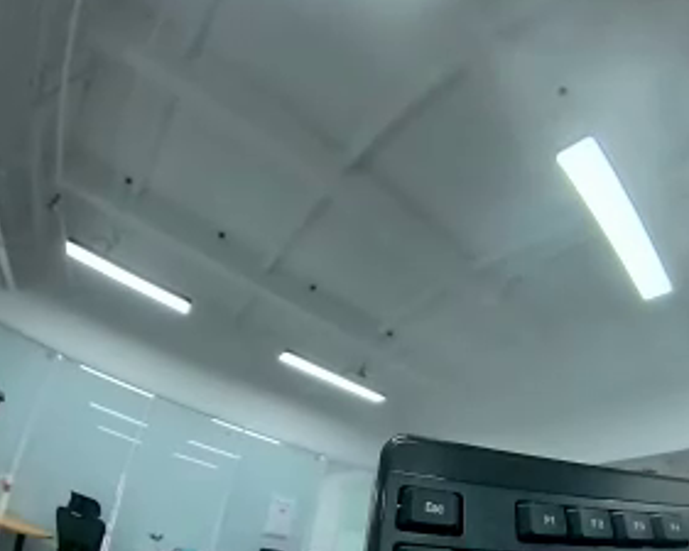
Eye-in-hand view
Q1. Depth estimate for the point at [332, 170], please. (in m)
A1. 3.04 meters

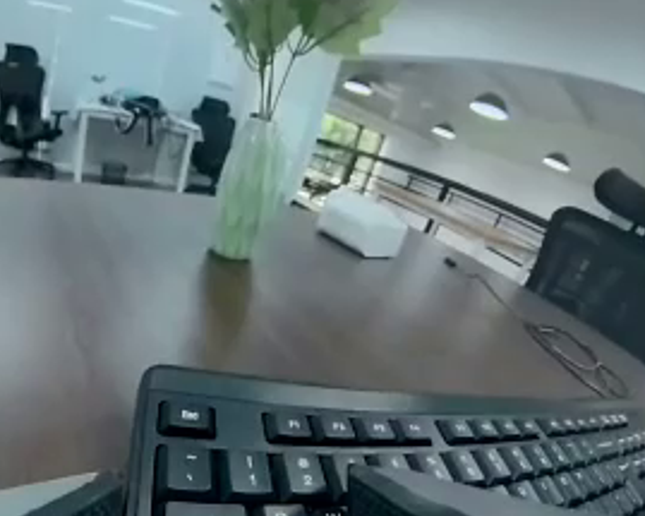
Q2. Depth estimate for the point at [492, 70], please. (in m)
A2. 3.48 meters

